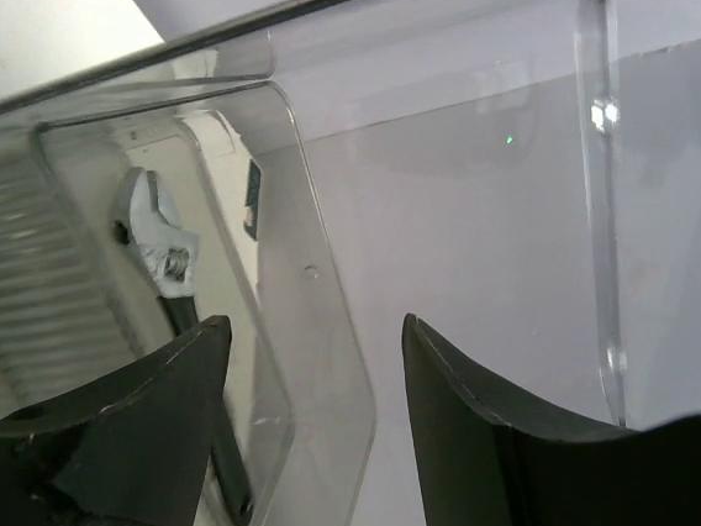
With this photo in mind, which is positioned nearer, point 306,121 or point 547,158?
point 547,158

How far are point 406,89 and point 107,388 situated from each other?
562 millimetres

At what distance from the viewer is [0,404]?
0.527 ft

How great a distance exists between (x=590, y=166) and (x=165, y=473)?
0.552m

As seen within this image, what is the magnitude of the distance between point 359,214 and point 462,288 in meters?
0.159

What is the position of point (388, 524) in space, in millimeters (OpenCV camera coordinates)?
(37, 254, 463)

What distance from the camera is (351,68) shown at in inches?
21.82

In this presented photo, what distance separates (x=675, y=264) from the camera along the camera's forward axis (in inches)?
18.20

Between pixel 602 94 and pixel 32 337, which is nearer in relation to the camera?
pixel 32 337

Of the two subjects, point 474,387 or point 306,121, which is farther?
point 306,121

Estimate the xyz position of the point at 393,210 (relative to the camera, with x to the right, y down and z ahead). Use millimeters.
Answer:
(51, -63, 592)

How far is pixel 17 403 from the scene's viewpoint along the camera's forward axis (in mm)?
159

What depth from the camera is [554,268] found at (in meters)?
0.507

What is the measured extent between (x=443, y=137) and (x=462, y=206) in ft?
0.323

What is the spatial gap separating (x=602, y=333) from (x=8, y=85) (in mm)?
517

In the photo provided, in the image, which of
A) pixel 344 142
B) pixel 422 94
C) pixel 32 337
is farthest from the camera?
pixel 344 142

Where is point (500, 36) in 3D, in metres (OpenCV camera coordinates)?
(0.162, -0.245, 0.531)

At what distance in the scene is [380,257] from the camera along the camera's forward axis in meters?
0.573

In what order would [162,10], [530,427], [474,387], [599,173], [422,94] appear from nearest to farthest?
[530,427] → [474,387] → [162,10] → [599,173] → [422,94]

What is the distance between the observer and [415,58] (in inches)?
21.61

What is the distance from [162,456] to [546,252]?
49.2cm

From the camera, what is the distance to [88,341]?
15.7 centimetres

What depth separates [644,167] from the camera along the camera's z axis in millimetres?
500
